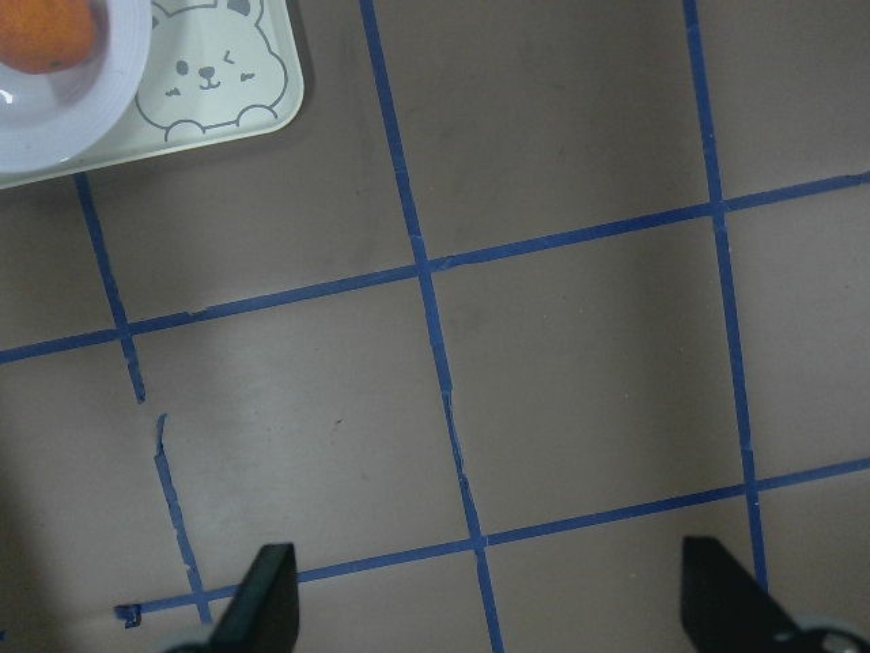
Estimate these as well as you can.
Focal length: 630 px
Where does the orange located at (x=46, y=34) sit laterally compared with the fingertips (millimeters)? Left by 270 millimeters
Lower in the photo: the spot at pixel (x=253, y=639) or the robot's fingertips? The spot at pixel (x=253, y=639)
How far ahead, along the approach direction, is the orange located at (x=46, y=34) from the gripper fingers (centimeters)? 27.3 centimeters
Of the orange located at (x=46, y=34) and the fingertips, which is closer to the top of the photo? The orange located at (x=46, y=34)
